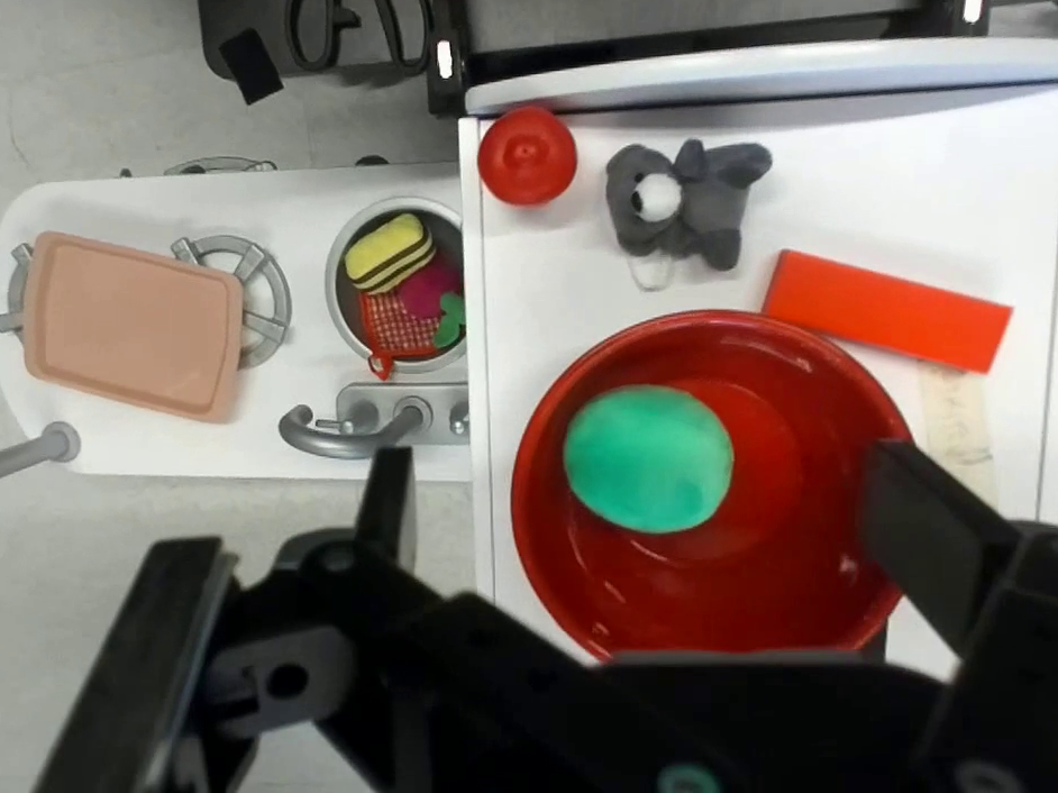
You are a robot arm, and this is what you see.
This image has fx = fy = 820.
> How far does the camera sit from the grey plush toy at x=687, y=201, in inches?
13.2
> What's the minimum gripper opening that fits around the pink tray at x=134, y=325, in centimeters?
15.0
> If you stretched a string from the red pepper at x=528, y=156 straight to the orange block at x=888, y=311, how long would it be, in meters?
0.164
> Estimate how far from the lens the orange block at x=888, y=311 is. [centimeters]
34.5
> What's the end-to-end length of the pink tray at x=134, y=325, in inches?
9.0
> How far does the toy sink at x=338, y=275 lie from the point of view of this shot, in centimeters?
78.4
